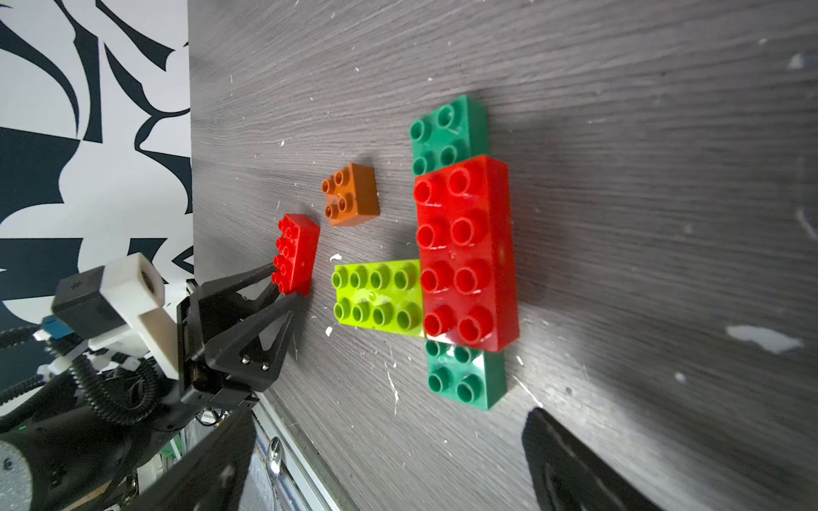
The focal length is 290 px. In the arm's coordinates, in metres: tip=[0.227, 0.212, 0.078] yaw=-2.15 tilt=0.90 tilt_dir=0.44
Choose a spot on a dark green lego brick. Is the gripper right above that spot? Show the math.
Dark green lego brick: at (467, 373)
Spot straight below the gripper: (469, 379)
Gap right in the picture: about -0.003 m
Gap up in the picture: about 0.001 m
Picture right, in the arm's axes = (cos(yaw), sin(yaw)) = (cos(-2.15), sin(-2.15)) = (-0.547, -0.837)
Picture up, in the arm's axes = (-sin(yaw), cos(yaw)) = (0.837, -0.547)
Move = gap right * picture right + gap up * picture up = -0.003 * (-0.547, -0.837) + 0.001 * (0.837, -0.547) = (0.002, 0.002) m
Target = tip + move = (0.227, 0.212) + (0.002, 0.002) = (0.229, 0.214) m
Distance to move = sqrt(0.002^2 + 0.002^2) = 0.003 m
Lined up (within 0.02 m)? 0.003 < 0.02, so yes
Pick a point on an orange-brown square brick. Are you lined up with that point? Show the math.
Orange-brown square brick: at (350, 192)
Spot straight below the gripper: (469, 379)
Gap right in the picture: about -0.088 m
Gap up in the picture: about 0.086 m
Picture right, in the arm's axes = (cos(yaw), sin(yaw)) = (cos(-2.15), sin(-2.15)) = (-0.547, -0.837)
Picture up, in the arm's axes = (-sin(yaw), cos(yaw)) = (0.837, -0.547)
Move = gap right * picture right + gap up * picture up = -0.088 * (-0.547, -0.837) + 0.086 * (0.837, -0.547) = (0.120, 0.027) m
Target = tip + move = (0.227, 0.212) + (0.120, 0.027) = (0.347, 0.239) m
Distance to move = sqrt(0.120^2 + 0.027^2) = 0.123 m
Lined up (within 0.02 m)? 0.123 >= 0.02, so no
